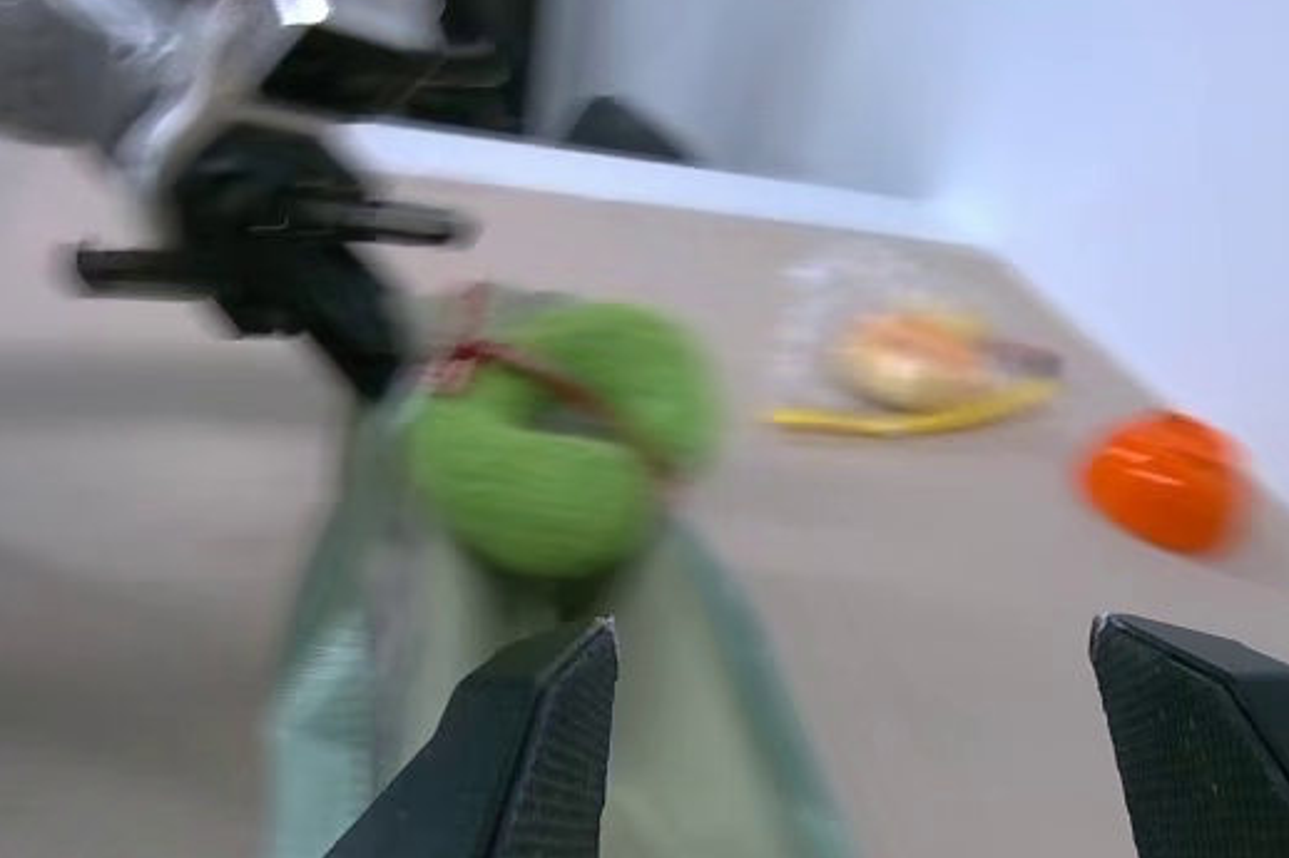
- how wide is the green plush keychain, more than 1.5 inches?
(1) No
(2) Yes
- 2
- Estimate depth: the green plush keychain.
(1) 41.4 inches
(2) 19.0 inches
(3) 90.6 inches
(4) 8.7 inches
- 4
